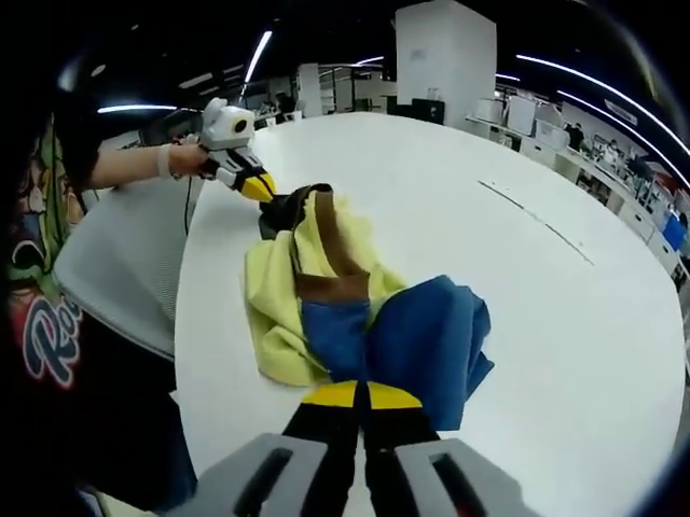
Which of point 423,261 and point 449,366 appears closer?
point 449,366

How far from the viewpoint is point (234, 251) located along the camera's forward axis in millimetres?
263

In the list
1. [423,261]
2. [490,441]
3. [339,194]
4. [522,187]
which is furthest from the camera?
[522,187]

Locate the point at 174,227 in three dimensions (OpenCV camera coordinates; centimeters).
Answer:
(-34.3, -9.1, 31.8)

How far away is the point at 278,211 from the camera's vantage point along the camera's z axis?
27.5cm

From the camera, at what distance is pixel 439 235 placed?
26.7 cm

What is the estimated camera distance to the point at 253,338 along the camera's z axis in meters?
0.176

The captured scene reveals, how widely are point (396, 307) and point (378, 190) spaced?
0.897ft

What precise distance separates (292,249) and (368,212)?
148 mm

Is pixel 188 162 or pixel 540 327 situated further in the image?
pixel 188 162

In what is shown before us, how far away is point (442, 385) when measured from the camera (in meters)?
0.107

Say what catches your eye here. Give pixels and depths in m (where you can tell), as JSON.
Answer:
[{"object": "printed shirt", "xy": [43, 323]}, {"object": "grey mesh chair", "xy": [120, 259]}, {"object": "garment", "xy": [323, 280], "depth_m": 0.164}]

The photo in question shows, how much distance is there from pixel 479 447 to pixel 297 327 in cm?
15.6

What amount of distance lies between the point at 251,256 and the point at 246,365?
9.9cm

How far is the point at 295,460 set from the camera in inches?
1.75

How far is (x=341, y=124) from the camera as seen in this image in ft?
3.164

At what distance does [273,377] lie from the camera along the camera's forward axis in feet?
0.489

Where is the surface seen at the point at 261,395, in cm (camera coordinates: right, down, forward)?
(-7.1, 8.8, 14.1)
